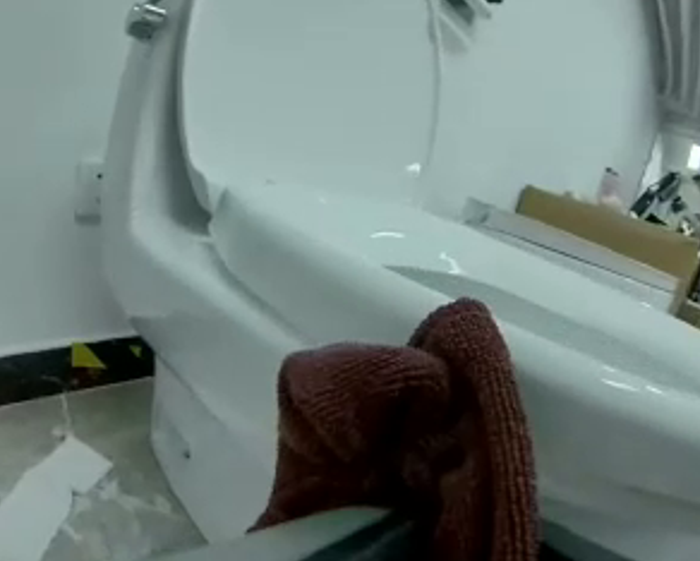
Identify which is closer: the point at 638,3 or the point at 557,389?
the point at 557,389

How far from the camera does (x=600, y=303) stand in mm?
304

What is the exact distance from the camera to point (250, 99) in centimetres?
34.0

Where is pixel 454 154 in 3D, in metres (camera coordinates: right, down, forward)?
(0.335, -0.435, 1.167)

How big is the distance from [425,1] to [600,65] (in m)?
2.018

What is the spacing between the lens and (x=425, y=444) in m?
0.089

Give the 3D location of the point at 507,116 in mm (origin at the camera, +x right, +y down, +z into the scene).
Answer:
(581, -666, 1276)

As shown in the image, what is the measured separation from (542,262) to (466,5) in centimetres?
96.9

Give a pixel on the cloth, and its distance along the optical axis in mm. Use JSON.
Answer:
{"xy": [423, 449], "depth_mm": 89}

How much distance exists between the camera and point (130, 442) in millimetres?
560

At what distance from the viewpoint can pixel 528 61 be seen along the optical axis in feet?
4.019

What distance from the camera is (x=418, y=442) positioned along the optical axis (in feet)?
0.297

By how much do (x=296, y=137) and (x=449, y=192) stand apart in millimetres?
946

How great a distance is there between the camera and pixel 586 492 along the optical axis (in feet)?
0.291

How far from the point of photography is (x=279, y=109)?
36.1 centimetres

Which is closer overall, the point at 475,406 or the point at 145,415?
the point at 475,406

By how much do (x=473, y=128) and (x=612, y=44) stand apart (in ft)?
5.314

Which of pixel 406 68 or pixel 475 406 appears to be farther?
pixel 406 68
